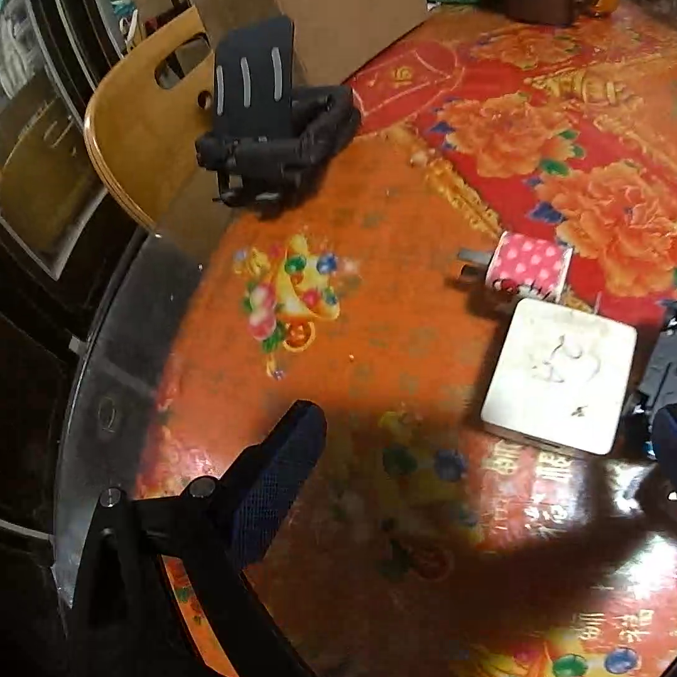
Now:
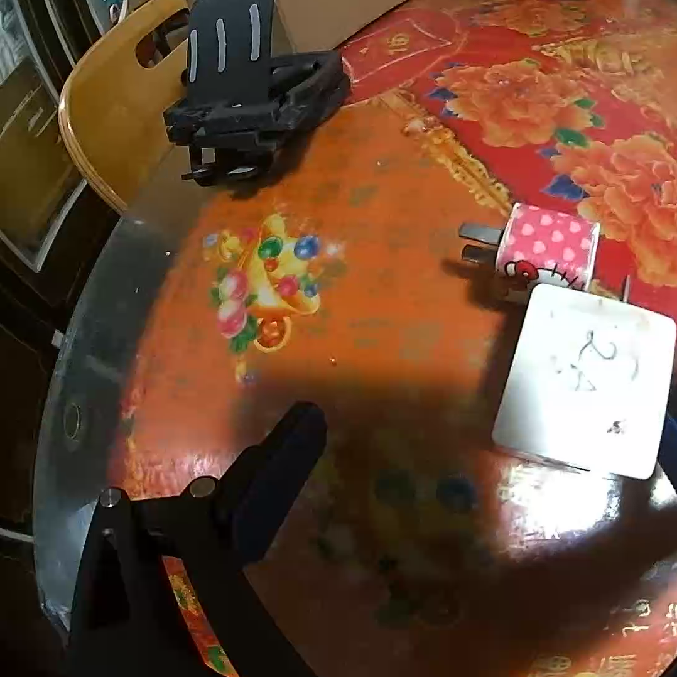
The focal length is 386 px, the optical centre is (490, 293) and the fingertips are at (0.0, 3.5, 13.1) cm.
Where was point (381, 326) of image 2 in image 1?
[391, 330]
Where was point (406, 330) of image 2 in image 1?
[411, 333]
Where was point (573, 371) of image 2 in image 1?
[546, 366]
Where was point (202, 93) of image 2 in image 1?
[229, 125]
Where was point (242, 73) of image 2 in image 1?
[266, 109]
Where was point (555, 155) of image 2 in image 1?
[539, 184]
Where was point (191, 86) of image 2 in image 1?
[217, 118]
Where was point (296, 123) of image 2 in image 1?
[317, 158]
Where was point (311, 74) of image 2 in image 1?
[325, 108]
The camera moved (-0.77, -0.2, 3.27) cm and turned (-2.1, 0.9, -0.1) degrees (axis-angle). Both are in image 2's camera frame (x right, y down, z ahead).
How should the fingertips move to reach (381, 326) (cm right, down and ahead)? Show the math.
In image 1: (391, 330)
Lens distortion: small
Without the rotation = (391, 330) rotated by (2.1, -0.9, 0.1) degrees = (385, 316)
Disparity in y = 316 - 326 = -10 px
Pixels from centre = 316 - 293 = 23 px
Depth = (focal length * move down - pixels from centre * move ahead) / disparity = (386 * (-0.2) - 23 * 3.27) / (-10) = (-77.2 - 75.21) / (-10) = -152.41 / (-10) = 15.2 cm
Right of the camera = (x - centre x) * depth / focal length = (381 - 490) * 15.2 / 386 = -4.3 cm
Down from the camera = (y - centre y) * depth / focal length = (326 - 293) * 15.2 / 386 = 1.3 cm
Offset = (right, down, depth) - fingertips = (-4.3, 1.3, 15.2) - (0.0, 3.5, 13.1) = (-4.3, -2.2, 2.1) cm
If I closed now, would that point be between the fingertips? no
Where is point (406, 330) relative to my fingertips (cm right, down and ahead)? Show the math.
In image 1: (411, 333)
Lens distortion: small
Without the rotation = (411, 333) rotated by (2.1, -0.9, 0.1) degrees = (405, 319)
Disparity in y = 319 - 330 = -11 px
Pixels from centre = 319 - 293 = 26 px
Depth = (focal length * move down - pixels from centre * move ahead) / disparity = (386 * (-0.2) - 26 * 3.27) / (-11) = (-77.2 - 85.02) / (-11) = -162.22 / (-11) = 14.7 cm
Right of the camera = (x - centre x) * depth / focal length = (406 - 490) * 14.7 / 386 = -3.2 cm
Down from the camera = (y - centre y) * depth / focal length = (330 - 293) * 14.7 / 386 = 1.4 cm
Offset = (right, down, depth) - fingertips = (-3.2, 1.4, 14.7) - (0.0, 3.5, 13.1) = (-3.2, -2.1, 1.6) cm
If I closed now, would that point be between the fingertips? no
